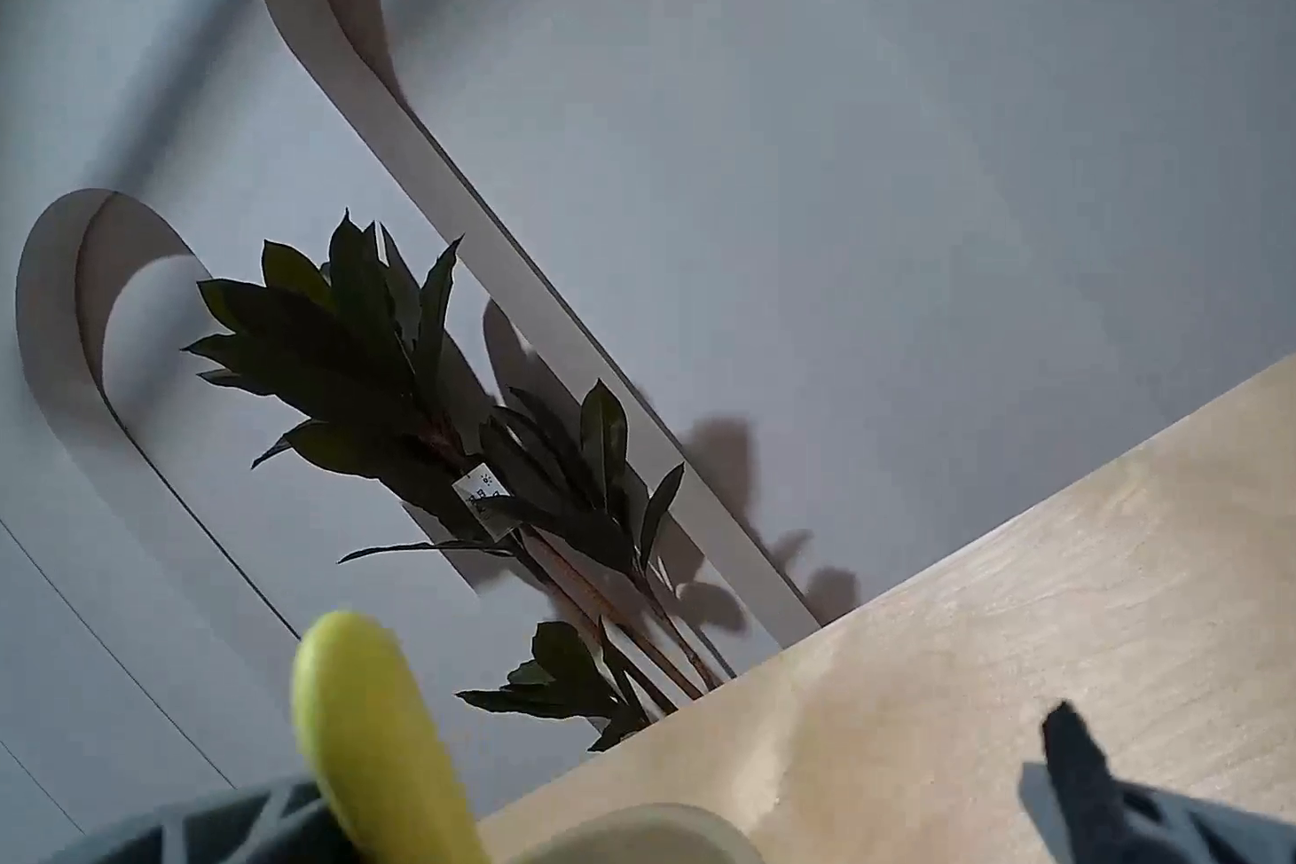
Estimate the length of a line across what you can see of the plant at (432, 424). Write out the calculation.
Real size ≈ 90.6 cm
Edges: (272, 243), (616, 632)
Apparent size = √((616 - 272)² + (632 - 243)²) = 519 px
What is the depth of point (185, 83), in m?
1.524
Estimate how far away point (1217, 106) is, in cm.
110.7
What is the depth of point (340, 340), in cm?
135.2
